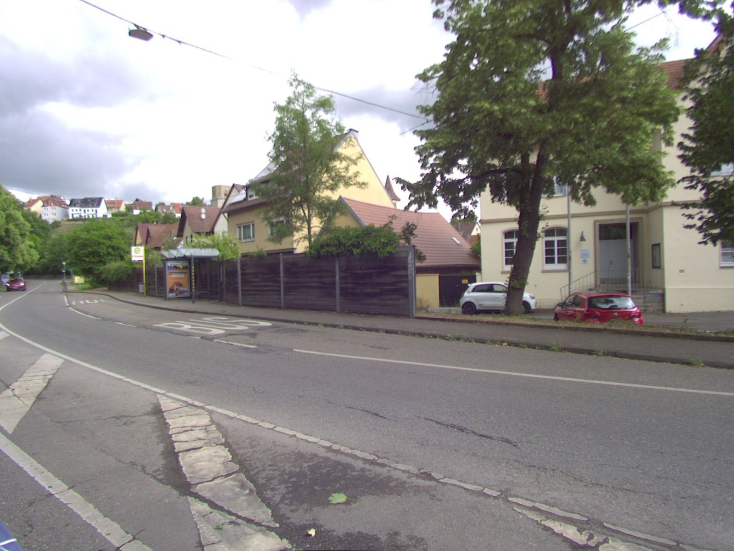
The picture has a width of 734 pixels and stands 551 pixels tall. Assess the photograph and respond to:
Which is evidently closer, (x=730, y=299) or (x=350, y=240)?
(x=350, y=240)

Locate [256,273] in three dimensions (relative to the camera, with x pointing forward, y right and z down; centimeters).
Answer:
(1846, -455, -7)

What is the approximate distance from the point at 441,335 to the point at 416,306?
10.1 feet

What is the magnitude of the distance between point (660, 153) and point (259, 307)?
46.5ft

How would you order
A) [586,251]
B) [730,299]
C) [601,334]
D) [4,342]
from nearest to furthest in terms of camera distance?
[601,334]
[4,342]
[730,299]
[586,251]

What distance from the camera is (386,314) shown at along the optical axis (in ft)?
46.0

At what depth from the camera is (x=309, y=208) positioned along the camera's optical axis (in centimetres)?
1704

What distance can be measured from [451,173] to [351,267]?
4.59 meters

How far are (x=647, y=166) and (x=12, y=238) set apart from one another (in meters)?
68.0

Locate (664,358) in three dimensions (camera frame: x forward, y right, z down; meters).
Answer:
(7.70, 4.73, 1.28)

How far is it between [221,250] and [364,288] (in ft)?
34.0

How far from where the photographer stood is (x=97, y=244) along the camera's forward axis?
45.2 meters

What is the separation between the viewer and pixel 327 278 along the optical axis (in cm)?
1570

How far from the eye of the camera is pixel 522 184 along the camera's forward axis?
14.3 m

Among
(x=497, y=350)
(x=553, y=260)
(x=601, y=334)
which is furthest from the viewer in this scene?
(x=553, y=260)

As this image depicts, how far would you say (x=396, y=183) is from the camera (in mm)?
15606

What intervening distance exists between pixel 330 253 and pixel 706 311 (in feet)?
53.2

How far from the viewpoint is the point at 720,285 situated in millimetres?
20088

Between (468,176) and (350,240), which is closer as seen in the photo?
(350,240)

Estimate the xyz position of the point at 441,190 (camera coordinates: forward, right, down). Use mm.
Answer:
(15910, 2504, -2837)

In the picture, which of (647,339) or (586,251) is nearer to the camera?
(647,339)

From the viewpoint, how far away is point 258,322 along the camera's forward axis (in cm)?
1446

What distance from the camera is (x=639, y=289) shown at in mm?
21038
